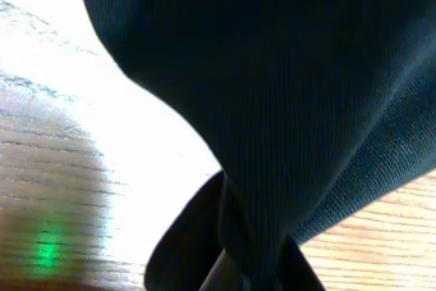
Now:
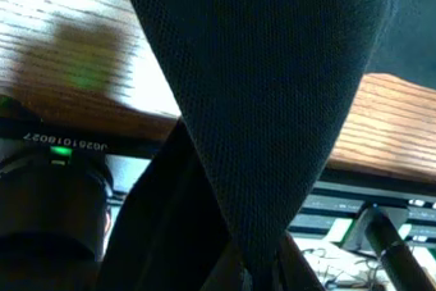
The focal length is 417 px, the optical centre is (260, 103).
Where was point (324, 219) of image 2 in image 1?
out of view
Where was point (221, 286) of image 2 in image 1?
on the gripper
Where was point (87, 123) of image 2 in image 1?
out of view
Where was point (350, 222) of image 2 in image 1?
out of view
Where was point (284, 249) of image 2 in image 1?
on the gripper
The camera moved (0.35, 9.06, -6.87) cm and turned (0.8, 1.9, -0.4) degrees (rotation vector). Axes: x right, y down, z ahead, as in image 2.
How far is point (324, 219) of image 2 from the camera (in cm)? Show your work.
Match in image 1: out of view, so can't triangulate
Depth by eye ~ 33.5 cm
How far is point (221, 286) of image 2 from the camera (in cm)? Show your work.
Match in image 1: it moves with the camera, so can't triangulate
Depth by eye ~ 6.7 cm
